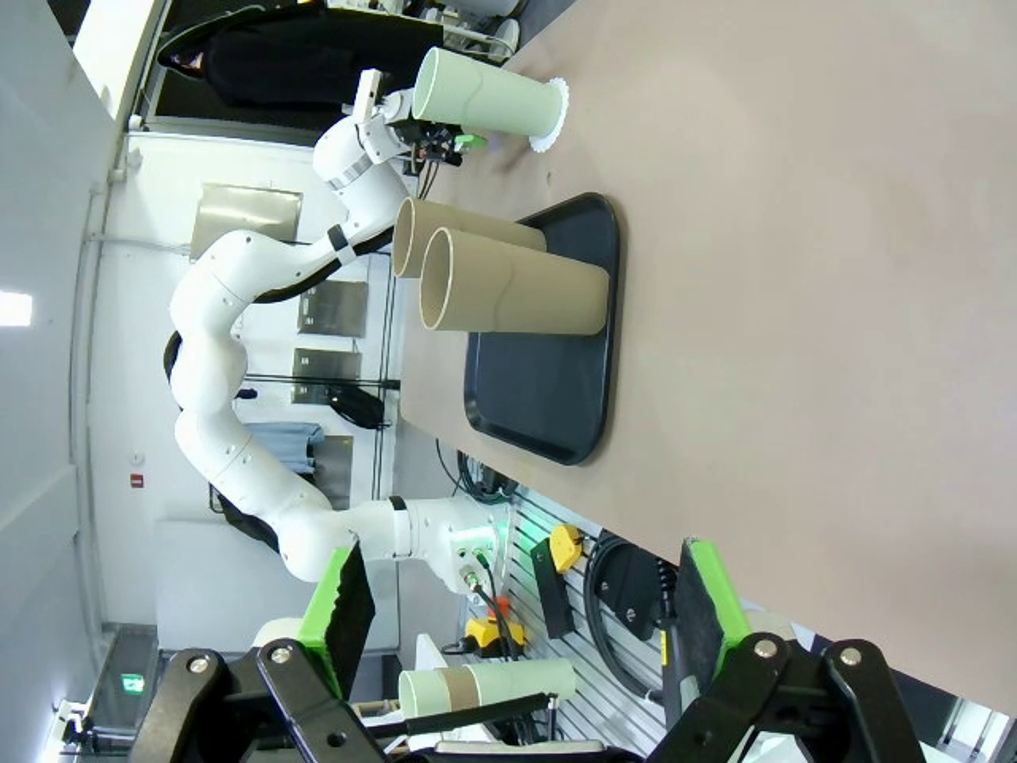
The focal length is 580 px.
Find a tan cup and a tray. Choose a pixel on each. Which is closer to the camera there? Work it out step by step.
Tan cup: pixel (482, 285), depth ≈ 44.4 cm
Tray: pixel (534, 388), depth ≈ 63.8 cm
Compare the depths: 44.4 < 63.8
Closer to the camera: tan cup
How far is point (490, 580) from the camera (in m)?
0.98
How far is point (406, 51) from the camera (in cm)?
204.6
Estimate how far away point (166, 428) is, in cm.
379.7
